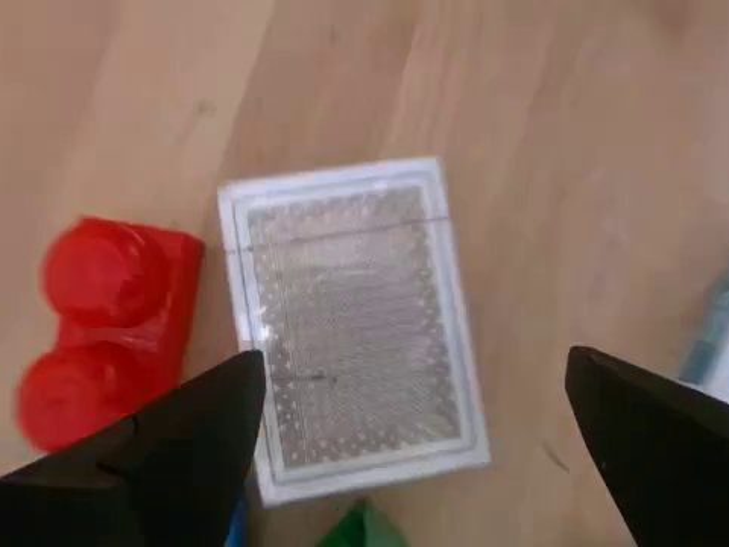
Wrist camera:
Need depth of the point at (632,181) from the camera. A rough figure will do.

~16 centimeters.

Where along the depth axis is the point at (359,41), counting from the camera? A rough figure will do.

~16 centimeters.

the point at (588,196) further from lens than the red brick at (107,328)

Yes.

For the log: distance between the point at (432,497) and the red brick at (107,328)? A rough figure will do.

~10 centimeters.

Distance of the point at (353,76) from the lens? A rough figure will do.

~16 centimeters.

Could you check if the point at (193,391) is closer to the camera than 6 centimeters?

No.

